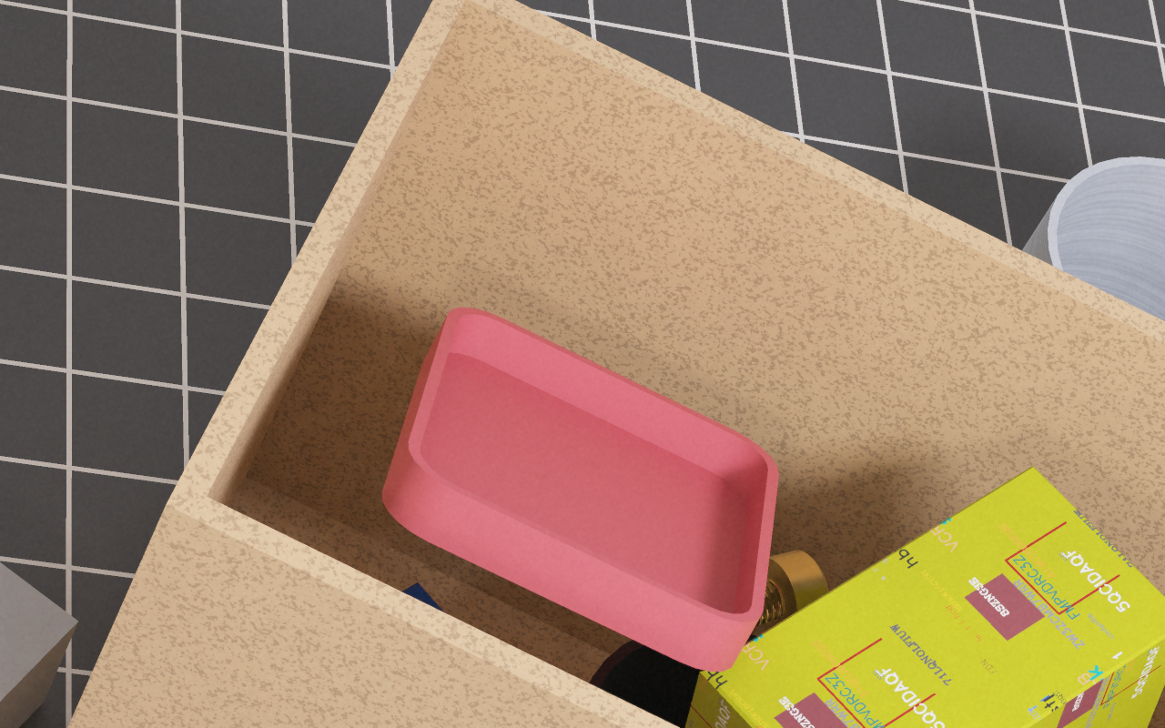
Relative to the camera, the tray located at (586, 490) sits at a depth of 1.16m.
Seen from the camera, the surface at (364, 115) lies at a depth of 1.44m.
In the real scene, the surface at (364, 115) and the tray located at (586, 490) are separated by 0.30m, point to point.
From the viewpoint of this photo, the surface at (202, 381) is 1.35m away.
